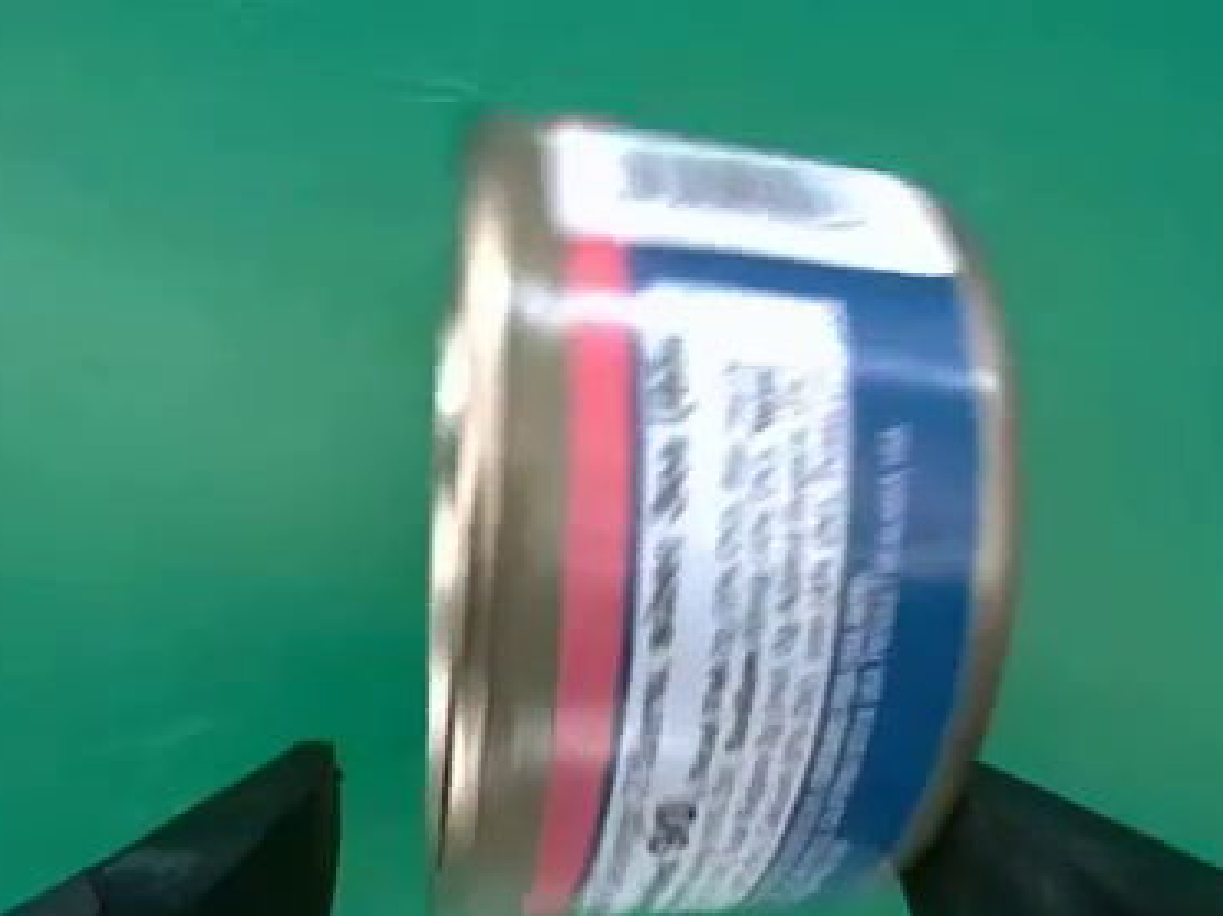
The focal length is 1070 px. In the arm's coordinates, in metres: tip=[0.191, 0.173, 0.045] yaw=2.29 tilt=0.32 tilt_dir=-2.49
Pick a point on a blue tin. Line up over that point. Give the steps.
Blue tin: pixel (723, 522)
Where the gripper would land: (586, 785)
Gap right in the image ≈ 0.006 m
Gap up in the image ≈ 0.025 m
Image right, in the arm's axes = (cos(yaw), sin(yaw)) = (cos(2.29), sin(2.29)) = (-0.659, 0.752)
Image up, in the arm's axes = (-sin(yaw), cos(yaw)) = (-0.752, -0.659)
Move = gap right × image right + gap up × image up = 0.006 × (-0.659, 0.752) + 0.025 × (-0.752, -0.659) = (-0.023, -0.012) m
Goal = tip + move = (0.191, 0.173) + (-0.023, -0.012) = (0.168, 0.161) m
Distance to move = √((-0.023)² + (-0.012)²) = 0.026 m
Lined up to begin with (within 0.02 m)? 0.026 ≥ 0.02, so no
